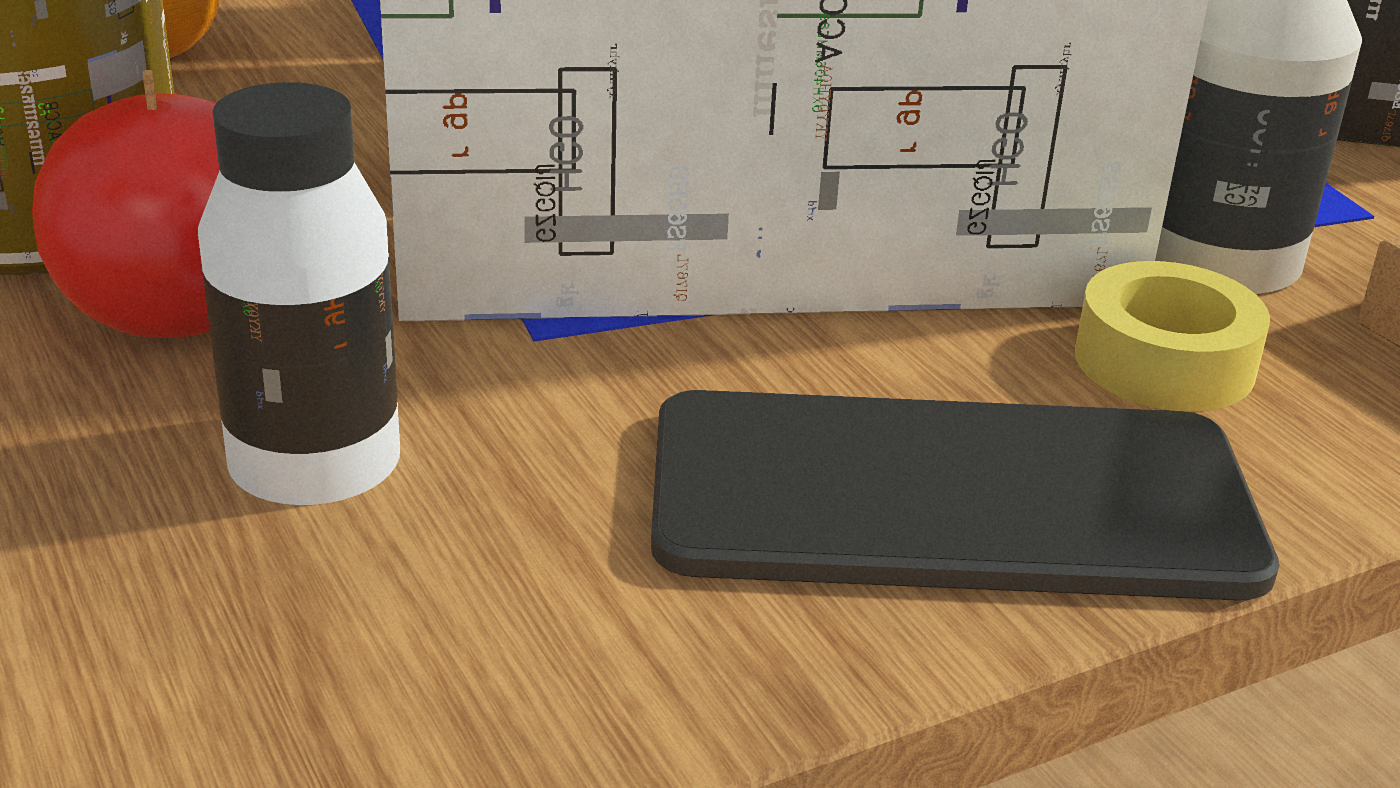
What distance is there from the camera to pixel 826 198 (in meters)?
0.489

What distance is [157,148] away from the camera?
0.449 metres

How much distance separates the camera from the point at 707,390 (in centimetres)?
45.9

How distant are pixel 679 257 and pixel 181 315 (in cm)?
13.5

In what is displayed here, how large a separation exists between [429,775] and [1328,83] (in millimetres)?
319

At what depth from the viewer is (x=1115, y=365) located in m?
0.477

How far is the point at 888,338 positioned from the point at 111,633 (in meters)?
0.227

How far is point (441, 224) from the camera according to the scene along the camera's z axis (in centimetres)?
48.0

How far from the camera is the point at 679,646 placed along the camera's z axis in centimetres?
38.6

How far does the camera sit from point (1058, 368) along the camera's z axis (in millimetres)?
492

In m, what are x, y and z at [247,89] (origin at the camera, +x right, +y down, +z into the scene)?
(-0.103, -0.069, 0.399)

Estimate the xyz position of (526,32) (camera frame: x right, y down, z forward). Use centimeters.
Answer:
(-4.5, -9.3, 45.3)

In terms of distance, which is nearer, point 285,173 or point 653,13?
point 285,173

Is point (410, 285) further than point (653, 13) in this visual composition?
Yes

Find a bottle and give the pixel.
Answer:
[298, 299]

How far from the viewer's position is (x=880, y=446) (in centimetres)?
44.1

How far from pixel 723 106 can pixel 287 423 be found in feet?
0.476

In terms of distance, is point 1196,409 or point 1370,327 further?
point 1370,327
